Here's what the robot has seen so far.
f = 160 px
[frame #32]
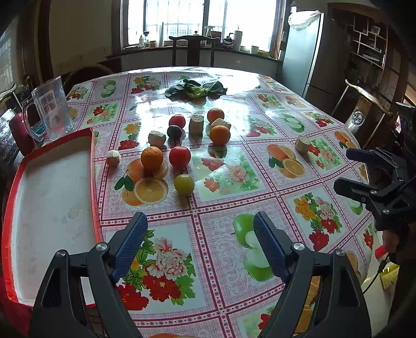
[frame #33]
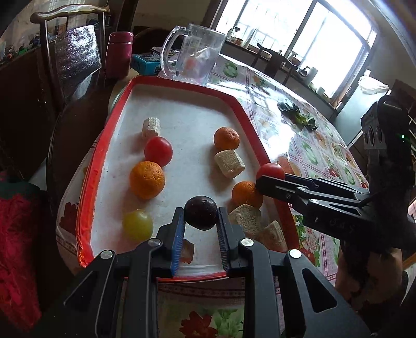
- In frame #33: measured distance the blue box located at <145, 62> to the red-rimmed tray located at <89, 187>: 32 centimetres
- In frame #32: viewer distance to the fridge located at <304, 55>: 100 centimetres
